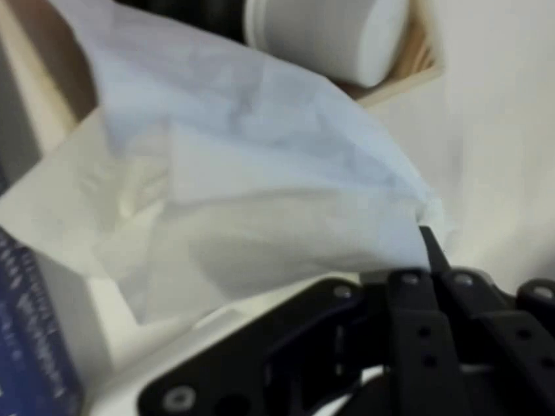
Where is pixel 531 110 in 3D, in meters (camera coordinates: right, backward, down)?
(0.144, -0.262, -0.055)

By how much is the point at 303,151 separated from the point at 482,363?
0.070 metres

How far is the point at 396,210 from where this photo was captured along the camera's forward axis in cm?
13.6

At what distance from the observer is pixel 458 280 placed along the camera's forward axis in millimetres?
124

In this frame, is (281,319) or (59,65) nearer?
(281,319)

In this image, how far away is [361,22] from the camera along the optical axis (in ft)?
0.501

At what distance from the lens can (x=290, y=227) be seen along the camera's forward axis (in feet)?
0.440

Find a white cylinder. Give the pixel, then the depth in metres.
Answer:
(315,23), 0.160 metres

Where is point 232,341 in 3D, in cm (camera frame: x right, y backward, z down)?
(-0.9, -10.2, 2.8)

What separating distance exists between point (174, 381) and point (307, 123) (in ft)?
0.248

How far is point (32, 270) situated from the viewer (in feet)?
0.766

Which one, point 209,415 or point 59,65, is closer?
point 209,415

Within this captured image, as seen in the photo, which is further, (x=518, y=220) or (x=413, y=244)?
(x=518, y=220)

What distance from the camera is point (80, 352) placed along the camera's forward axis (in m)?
0.266

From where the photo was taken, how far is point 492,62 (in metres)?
0.247

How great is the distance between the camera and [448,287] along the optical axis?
0.121 m

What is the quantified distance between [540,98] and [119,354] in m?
0.275

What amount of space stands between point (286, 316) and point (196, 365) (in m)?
0.024
